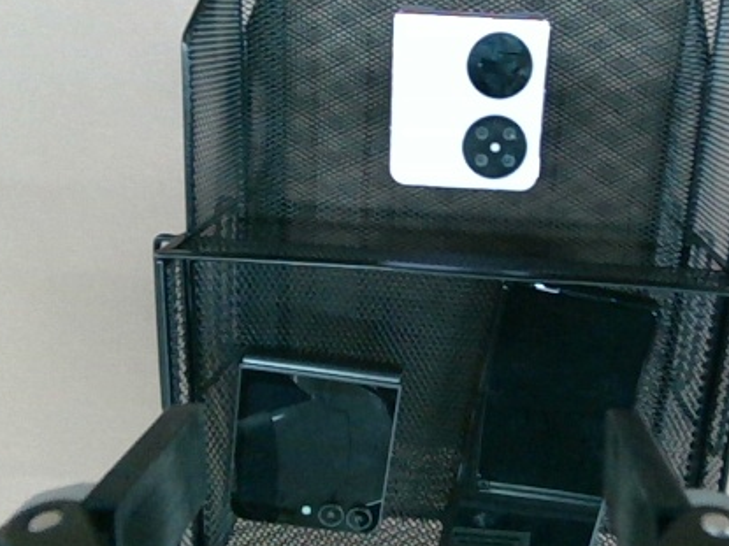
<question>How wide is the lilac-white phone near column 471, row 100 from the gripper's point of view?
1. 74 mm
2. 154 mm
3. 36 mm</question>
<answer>1</answer>
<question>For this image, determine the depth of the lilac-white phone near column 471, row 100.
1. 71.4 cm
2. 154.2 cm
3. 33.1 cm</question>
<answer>3</answer>
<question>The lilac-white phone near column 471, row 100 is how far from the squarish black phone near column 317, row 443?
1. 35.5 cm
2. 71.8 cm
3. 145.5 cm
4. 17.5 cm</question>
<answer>4</answer>
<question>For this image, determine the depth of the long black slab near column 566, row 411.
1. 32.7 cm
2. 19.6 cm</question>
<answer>1</answer>
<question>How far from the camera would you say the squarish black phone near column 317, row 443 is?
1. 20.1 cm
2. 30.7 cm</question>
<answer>2</answer>
